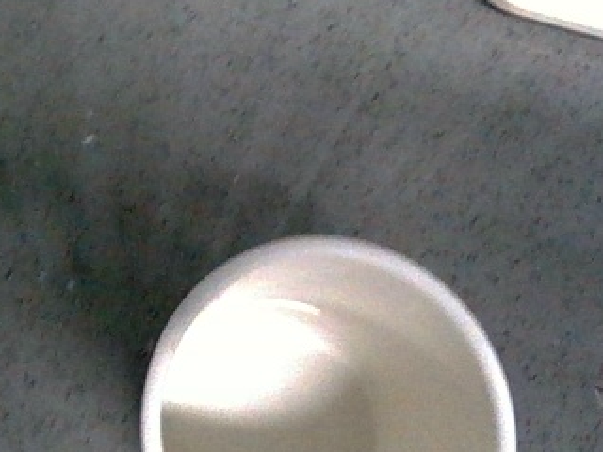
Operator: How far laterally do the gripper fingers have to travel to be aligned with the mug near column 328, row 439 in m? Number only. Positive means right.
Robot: 0.025
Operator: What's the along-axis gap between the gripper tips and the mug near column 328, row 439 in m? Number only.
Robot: 0.105
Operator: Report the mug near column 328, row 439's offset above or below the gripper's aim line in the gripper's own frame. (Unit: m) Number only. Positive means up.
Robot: -0.116
